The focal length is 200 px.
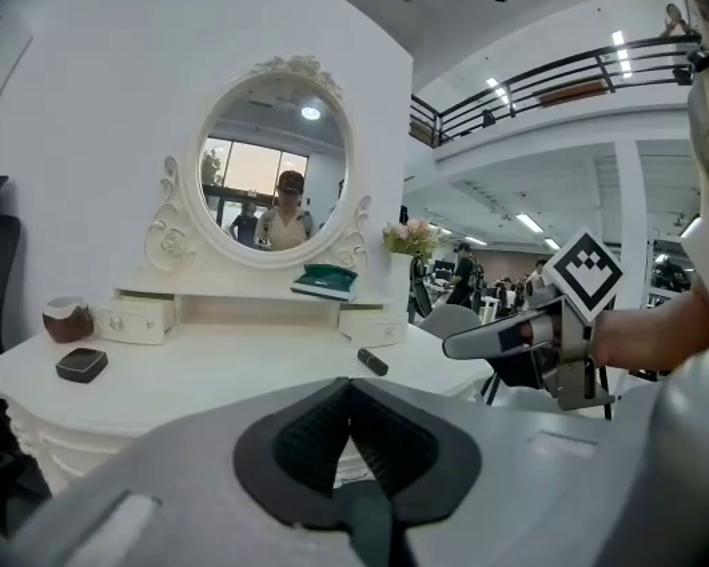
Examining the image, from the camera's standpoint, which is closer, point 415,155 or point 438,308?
point 438,308

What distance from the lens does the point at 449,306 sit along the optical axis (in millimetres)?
1122

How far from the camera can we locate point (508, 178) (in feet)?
7.63

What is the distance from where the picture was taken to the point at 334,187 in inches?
24.66

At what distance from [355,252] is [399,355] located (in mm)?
353

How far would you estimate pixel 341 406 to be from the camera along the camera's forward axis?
9.3 cm

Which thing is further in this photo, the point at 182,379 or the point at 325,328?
the point at 325,328

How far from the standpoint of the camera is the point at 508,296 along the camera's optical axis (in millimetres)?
4379

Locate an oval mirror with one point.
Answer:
(277,171)

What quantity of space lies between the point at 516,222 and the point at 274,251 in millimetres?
5204

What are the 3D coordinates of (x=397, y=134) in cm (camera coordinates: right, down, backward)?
(17.4, -59.4, -68.6)

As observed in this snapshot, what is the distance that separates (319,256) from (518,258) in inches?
229.86

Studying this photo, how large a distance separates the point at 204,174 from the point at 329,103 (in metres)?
0.45

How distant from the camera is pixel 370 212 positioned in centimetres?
65.7

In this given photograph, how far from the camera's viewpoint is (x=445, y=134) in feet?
9.24

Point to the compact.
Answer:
[83, 364]

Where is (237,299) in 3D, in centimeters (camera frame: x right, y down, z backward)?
(-31.7, 4.4, -49.7)

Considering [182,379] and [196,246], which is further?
[196,246]

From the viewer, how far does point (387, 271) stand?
685 millimetres
